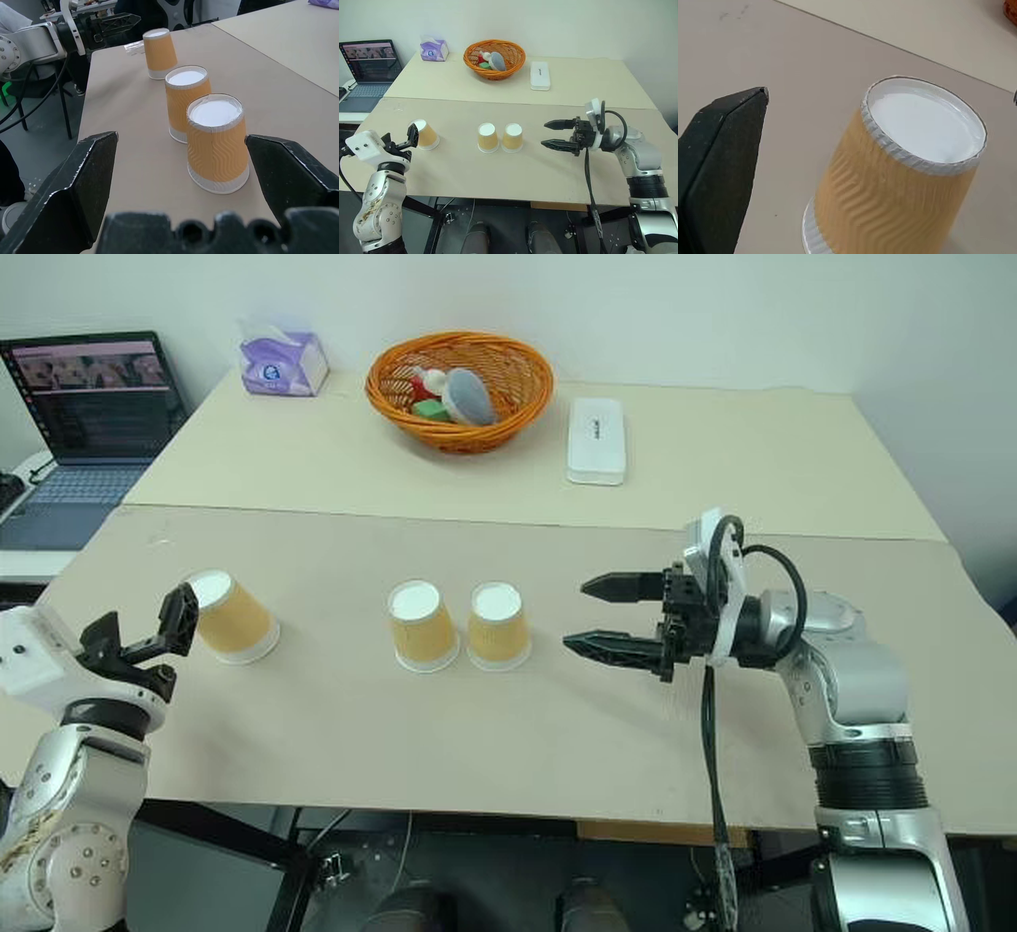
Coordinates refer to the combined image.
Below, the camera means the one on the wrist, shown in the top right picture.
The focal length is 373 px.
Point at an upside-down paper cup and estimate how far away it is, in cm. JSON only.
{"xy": [897, 202], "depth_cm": 15.1}
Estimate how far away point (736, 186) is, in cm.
7.9
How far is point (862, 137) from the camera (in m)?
0.150
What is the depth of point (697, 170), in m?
0.064
